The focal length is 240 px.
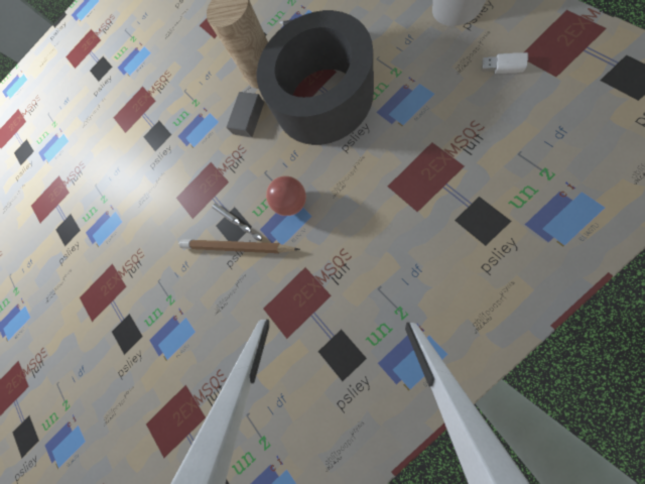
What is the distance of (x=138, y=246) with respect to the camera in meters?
0.299

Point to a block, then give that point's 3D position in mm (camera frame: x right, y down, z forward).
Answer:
(245, 114), at (-88, -146, 278)

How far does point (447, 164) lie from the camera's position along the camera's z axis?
23.4 cm

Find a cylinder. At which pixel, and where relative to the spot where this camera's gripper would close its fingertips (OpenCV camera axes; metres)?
(239,34), offset (-0.089, -0.243, 0.114)

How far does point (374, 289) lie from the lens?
9.06 inches

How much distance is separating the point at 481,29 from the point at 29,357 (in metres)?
0.652

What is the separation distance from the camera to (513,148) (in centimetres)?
22.4

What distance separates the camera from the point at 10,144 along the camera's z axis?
0.388 meters

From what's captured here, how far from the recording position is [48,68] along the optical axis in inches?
15.74

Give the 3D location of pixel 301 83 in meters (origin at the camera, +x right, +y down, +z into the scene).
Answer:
(-0.024, -0.188, 0.287)

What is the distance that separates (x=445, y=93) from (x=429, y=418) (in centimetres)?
30.6

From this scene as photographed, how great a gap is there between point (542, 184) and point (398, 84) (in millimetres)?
170

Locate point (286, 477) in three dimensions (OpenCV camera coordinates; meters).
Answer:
(-0.033, 0.214, 0.220)

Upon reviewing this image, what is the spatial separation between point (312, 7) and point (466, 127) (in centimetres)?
24.5

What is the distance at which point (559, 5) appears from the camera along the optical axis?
0.236 m

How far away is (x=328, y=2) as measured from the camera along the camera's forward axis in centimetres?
29.8

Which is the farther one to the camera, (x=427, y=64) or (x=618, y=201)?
(x=427, y=64)

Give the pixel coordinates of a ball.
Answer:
[285, 196]

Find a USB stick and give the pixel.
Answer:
[505,63]

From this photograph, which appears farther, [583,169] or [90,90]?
[90,90]

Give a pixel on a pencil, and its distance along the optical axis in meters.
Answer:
[235, 246], 0.259 meters
